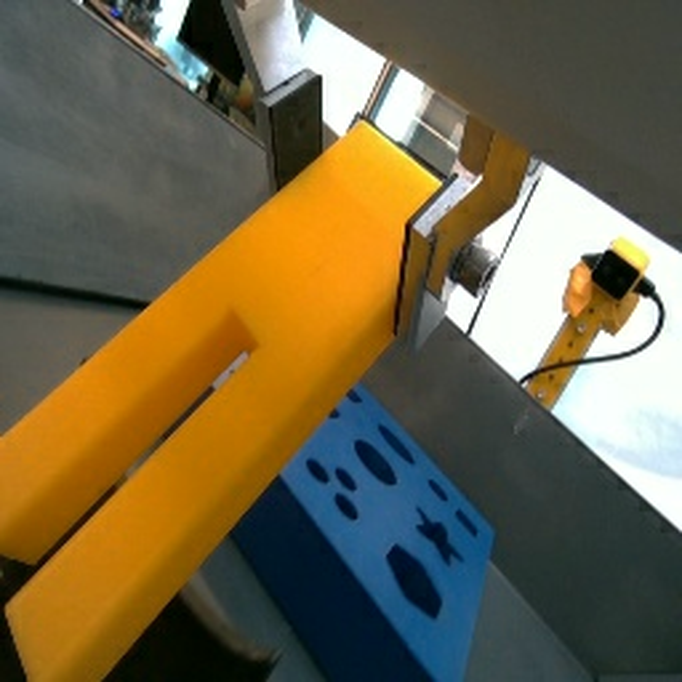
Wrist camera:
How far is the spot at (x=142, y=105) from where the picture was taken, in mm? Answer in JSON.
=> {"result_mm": 427}
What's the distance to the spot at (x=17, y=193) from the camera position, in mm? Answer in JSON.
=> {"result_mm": 308}
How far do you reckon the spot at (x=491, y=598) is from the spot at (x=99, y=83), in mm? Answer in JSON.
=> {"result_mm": 541}
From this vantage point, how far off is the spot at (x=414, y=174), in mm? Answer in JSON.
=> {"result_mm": 140}
